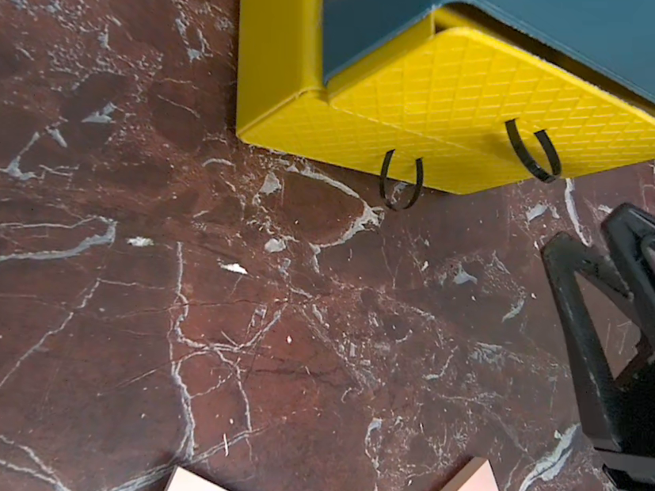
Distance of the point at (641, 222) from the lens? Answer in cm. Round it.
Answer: I'd estimate 19 cm.
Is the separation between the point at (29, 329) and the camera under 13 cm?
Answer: No
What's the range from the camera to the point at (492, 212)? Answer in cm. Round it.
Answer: Estimated at 41 cm.
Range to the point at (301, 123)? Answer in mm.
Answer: It's about 249 mm away.
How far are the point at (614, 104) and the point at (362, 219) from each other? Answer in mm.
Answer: It comes to 150 mm.
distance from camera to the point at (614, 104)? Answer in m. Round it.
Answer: Estimated at 0.22 m.
